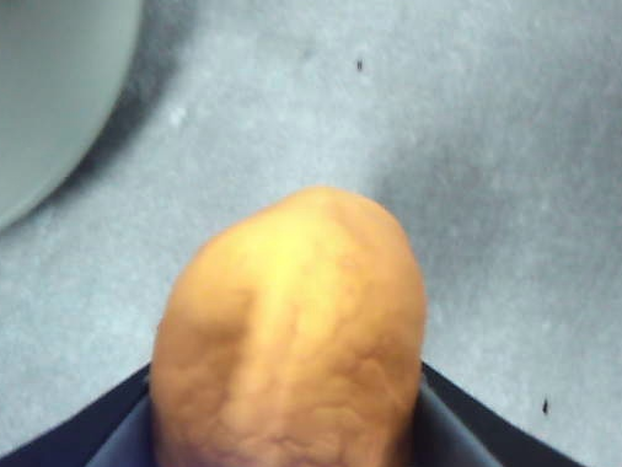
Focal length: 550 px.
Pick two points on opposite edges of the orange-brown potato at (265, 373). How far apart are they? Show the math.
Physical size ≈ 5.1 cm
Opposite edges: (151, 373), (419, 373)
Size in the image = 419 - 151 = 268 px
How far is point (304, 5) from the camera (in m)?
0.254
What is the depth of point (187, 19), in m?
0.263
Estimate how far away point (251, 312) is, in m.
0.093
